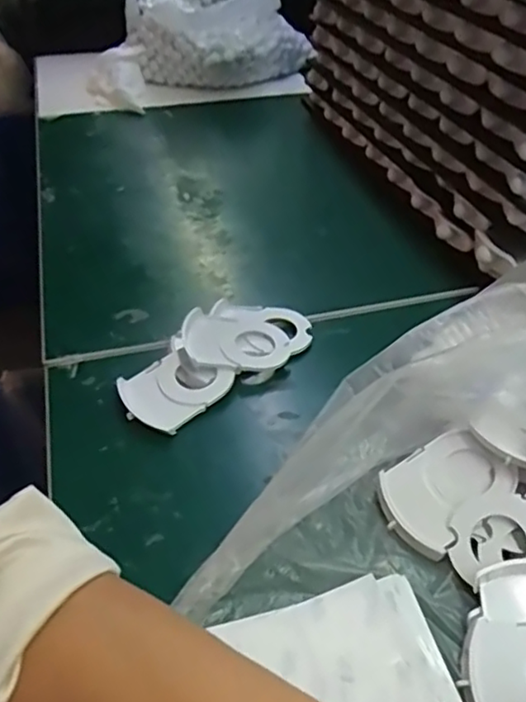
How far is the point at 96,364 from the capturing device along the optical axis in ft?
1.564

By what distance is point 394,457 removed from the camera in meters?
0.382

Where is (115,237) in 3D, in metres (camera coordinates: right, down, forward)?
(-0.140, -0.107, 0.614)

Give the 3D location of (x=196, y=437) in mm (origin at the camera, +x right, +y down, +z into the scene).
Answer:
(-44, 57, 425)

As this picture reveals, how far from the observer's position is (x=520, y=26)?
0.466 m

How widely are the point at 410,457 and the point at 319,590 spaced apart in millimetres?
97

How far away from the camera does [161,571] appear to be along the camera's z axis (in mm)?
349

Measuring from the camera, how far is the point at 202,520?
37.3 centimetres

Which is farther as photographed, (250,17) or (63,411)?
(250,17)

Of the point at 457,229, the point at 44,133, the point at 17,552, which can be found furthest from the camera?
the point at 44,133

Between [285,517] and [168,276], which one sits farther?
[168,276]

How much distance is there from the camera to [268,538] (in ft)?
1.143

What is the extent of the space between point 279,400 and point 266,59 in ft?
2.043

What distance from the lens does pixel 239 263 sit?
0.587m

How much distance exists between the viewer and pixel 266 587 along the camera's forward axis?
0.340 metres

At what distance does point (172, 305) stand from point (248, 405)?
0.127 meters

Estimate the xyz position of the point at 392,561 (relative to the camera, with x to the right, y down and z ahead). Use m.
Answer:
(0.072, 0.117, 0.353)

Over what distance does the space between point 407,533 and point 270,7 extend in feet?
2.569

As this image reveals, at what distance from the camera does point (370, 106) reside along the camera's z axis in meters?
0.710

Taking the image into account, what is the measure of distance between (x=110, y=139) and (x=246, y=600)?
0.602m

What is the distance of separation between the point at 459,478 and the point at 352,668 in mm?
125

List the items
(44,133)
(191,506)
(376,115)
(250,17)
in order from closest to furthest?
1. (191,506)
2. (376,115)
3. (44,133)
4. (250,17)

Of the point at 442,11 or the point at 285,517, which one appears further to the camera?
the point at 442,11
